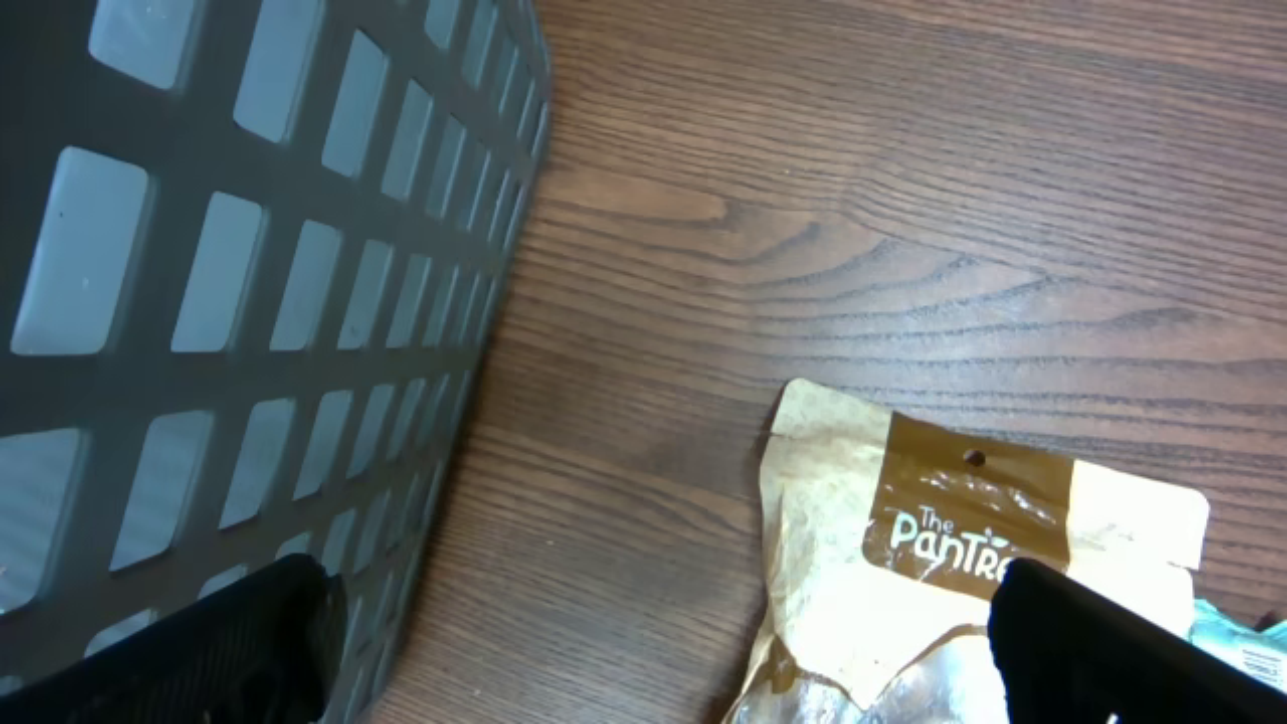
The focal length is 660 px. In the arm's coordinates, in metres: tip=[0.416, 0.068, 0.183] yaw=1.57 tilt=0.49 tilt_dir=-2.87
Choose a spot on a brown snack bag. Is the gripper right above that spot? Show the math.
Brown snack bag: pixel (909, 503)
Going straight down, the gripper lands at: (704, 451)
Gap right in the image: about 0.078 m
Gap up in the image: about -0.014 m
Image right, in the arm's axes = (cos(yaw), sin(yaw)) = (cos(1.57), sin(1.57)) = (0.001, 1.000)
Image up, in the arm's axes = (-sin(yaw), cos(yaw)) = (-1.000, 0.001)
Move = gap right * image right + gap up * image up = 0.078 * (0.001, 1.000) + (-0.014) * (-1.000, 0.001) = (0.014, 0.078) m
New position = tip + move = (0.416, 0.068) + (0.014, 0.078) = (0.430, 0.146) m
Length of the move = sqrt(0.014^2 + 0.078^2) = 0.079 m
Lined up (within 0.02 m)? 0.079 >= 0.02, so no
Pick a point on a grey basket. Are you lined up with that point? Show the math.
Grey basket: pixel (274, 151)
Going straight down, the gripper lands at: (704, 451)
Gap right in the image: about -0.068 m
Gap up in the image: about 0.071 m
Image right, in the arm's axes = (cos(yaw), sin(yaw)) = (cos(1.57), sin(1.57)) = (0.001, 1.000)
Image up, in the arm's axes = (-sin(yaw), cos(yaw)) = (-1.000, 0.001)
Move = gap right * image right + gap up * image up = -0.068 * (0.001, 1.000) + 0.071 * (-1.000, 0.001) = (-0.071, -0.068) m
New position = tip + move = (0.416, 0.068) + (-0.071, -0.068) = (0.345, 0.000) m
Length of the move = sqrt((-0.071)^2 + (-0.068)^2) = 0.098 m
Lined up (within 0.02 m)? 0.098 >= 0.02, so no
